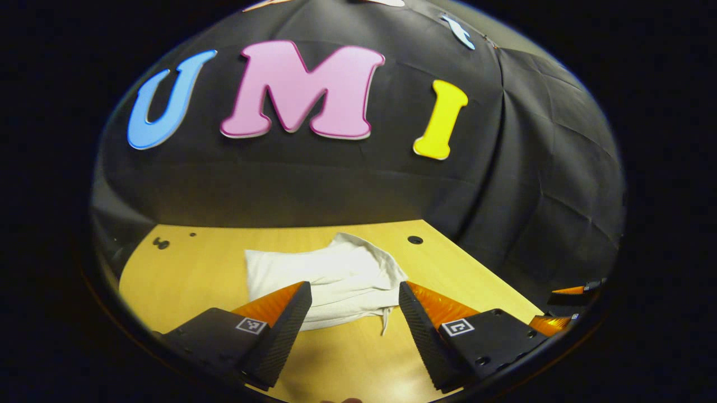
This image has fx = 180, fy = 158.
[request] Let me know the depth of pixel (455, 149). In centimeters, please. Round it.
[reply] Pixel (455, 149) sits about 51 cm away.
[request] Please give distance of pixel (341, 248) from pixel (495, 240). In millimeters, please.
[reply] 650 mm or so.
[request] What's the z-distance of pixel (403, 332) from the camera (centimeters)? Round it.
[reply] That's 24 cm.
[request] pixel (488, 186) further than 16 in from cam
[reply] yes
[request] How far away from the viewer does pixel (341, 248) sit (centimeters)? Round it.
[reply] About 45 cm from the camera.
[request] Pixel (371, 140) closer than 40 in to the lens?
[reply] yes
